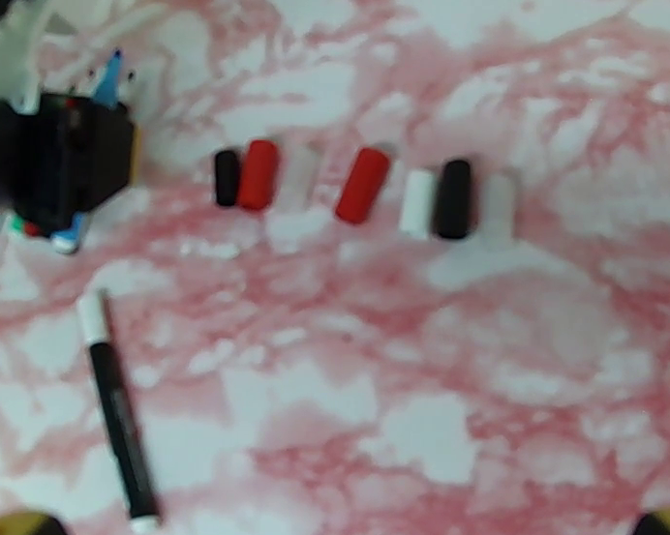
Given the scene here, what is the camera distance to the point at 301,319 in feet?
1.066

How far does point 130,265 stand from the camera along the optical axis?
37.7 cm

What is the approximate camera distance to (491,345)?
285 mm

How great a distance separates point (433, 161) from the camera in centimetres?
32.2

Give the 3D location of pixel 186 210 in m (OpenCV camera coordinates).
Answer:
(-0.087, -0.033, 0.373)

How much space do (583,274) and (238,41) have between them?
25.9 cm

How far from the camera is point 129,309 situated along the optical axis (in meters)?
0.368

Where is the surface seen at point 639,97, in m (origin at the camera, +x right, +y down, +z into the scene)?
(0.152, -0.085, 0.290)

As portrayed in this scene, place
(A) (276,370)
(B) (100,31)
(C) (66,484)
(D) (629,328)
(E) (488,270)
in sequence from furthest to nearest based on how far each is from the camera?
(B) (100,31) > (C) (66,484) > (A) (276,370) > (E) (488,270) > (D) (629,328)

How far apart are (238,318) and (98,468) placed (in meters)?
0.127

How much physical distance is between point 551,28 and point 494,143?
77 mm

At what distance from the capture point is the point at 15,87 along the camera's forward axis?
0.279m

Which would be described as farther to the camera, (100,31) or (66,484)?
(100,31)

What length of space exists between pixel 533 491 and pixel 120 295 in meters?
0.255

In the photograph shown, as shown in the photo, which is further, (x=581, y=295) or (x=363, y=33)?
(x=363, y=33)

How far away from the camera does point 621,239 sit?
0.276 m

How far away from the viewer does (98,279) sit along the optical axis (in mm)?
385

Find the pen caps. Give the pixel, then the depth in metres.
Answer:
(359, 186), 0.320 metres
